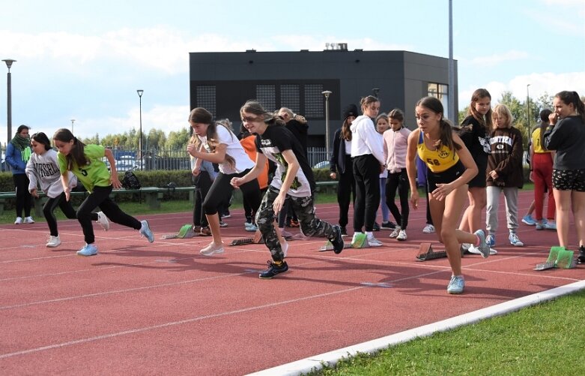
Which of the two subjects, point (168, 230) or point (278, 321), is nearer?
point (278, 321)

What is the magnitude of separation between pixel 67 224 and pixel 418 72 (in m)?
47.9

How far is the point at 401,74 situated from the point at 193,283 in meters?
52.6

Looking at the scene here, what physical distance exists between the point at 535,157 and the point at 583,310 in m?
7.12

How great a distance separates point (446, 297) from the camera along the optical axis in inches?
279

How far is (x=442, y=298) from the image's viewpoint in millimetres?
7043

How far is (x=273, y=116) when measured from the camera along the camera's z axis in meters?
8.16

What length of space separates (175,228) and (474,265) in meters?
7.47

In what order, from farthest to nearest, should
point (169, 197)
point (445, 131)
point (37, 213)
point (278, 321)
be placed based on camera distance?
point (169, 197) → point (37, 213) → point (445, 131) → point (278, 321)

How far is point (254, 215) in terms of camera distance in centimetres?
1227

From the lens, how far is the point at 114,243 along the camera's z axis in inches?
481

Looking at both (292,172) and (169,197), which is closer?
(292,172)

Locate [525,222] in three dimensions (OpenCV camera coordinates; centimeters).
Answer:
(408, 60, 1395)

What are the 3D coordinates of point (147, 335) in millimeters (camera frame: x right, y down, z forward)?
(-1059, 1075, 5801)

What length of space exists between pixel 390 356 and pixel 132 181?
1723 cm

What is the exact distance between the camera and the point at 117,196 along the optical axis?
22.1 metres

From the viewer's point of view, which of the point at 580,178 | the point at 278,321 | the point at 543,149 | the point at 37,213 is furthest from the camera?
the point at 37,213

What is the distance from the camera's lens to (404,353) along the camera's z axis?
4.99 metres

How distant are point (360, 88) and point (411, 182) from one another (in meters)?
51.0

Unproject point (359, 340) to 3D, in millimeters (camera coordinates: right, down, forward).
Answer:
(464, 1057, 5535)

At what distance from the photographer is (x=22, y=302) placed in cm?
732

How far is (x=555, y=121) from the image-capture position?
11078 millimetres

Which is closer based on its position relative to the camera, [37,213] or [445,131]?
[445,131]
